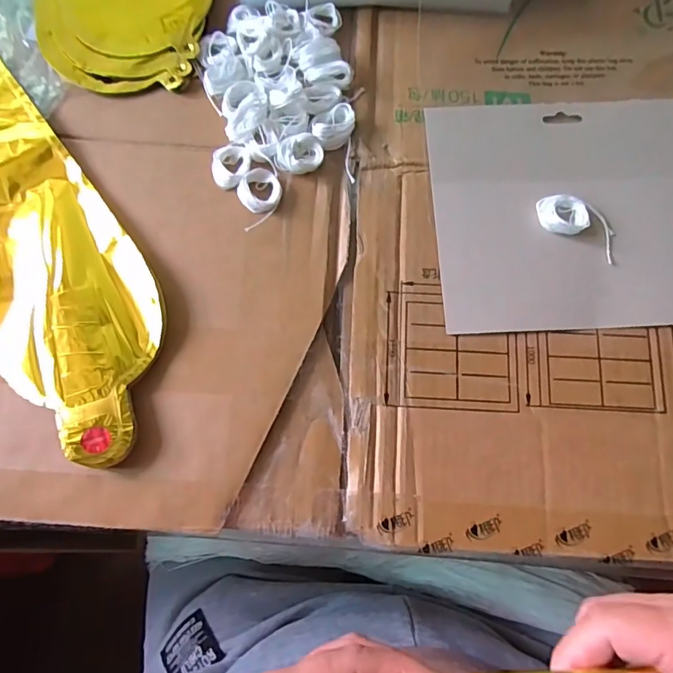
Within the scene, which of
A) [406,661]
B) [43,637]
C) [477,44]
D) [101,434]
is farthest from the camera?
[43,637]

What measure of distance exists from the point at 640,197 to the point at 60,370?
39.2cm

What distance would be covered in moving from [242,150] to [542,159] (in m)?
0.206

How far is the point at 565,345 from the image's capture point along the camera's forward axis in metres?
0.314

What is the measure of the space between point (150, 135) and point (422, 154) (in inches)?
7.61

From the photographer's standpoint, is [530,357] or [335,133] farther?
[335,133]

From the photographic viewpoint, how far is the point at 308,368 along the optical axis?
1.015ft

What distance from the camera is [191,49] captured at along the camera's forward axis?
36.5cm

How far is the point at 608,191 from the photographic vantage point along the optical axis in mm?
335

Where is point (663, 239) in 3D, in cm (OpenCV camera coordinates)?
(21.5, -6.4, 32.7)

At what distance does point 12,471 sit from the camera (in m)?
0.294

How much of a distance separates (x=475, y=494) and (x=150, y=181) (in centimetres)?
29.4

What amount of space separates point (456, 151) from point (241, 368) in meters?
0.209

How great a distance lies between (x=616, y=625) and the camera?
8.20 inches

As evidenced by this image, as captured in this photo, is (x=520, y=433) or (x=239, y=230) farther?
(x=239, y=230)

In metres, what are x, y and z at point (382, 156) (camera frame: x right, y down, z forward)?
(0.032, -0.125, 0.346)

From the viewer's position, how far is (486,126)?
1.155 ft

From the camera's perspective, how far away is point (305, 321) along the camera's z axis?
31.6 cm

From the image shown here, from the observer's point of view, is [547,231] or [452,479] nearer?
[452,479]

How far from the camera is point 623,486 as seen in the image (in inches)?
11.59

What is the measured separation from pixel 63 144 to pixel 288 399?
0.781ft

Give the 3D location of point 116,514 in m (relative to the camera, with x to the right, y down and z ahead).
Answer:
(-0.126, 0.102, 0.285)

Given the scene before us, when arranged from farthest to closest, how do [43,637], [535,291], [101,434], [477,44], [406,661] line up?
1. [43,637]
2. [477,44]
3. [535,291]
4. [101,434]
5. [406,661]
